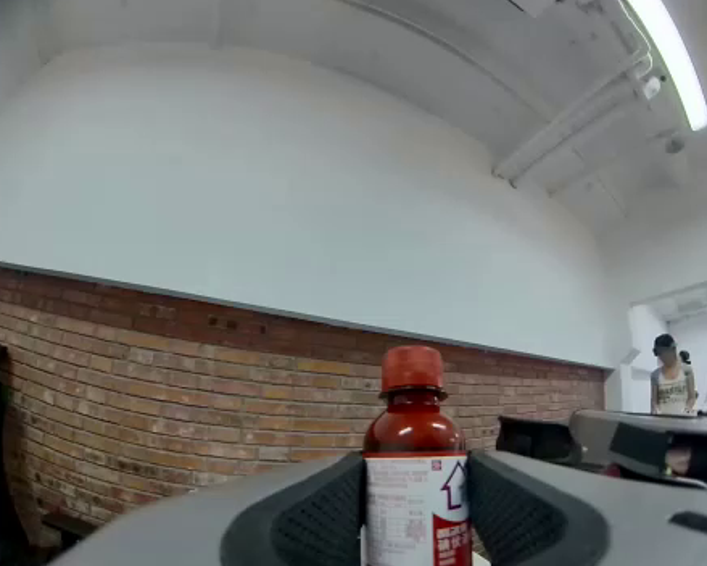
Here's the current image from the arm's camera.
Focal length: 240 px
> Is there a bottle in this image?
Yes.
